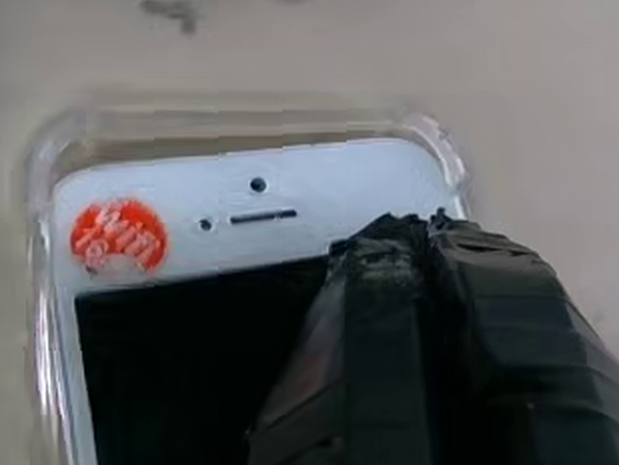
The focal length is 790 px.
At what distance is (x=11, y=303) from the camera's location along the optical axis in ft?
0.328

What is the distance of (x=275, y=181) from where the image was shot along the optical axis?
0.108 m

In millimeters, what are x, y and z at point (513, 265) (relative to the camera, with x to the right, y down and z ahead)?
(20, 3, 77)

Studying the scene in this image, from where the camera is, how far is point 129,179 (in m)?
0.102

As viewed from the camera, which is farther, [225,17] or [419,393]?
[225,17]

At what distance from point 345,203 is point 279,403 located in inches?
1.79

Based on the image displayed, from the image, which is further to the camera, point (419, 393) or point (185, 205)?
point (185, 205)

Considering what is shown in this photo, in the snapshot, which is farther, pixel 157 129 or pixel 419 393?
pixel 157 129

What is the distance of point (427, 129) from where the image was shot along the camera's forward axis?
0.394 feet

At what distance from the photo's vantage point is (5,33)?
0.106m

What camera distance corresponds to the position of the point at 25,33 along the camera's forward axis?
106mm

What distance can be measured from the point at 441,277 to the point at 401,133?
0.044 metres

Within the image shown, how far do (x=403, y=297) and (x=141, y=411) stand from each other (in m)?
0.038

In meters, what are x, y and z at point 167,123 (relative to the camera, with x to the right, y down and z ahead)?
(-0.020, -0.015, 0.111)

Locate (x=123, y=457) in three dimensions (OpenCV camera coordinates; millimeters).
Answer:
(-21, 26, 94)

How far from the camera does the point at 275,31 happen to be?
0.116 meters

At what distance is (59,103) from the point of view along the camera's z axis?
0.107 m

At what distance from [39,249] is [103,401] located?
0.070 ft

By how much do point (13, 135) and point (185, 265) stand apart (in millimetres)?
29

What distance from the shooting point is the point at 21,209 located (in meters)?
0.103

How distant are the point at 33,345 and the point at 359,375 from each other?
0.052m
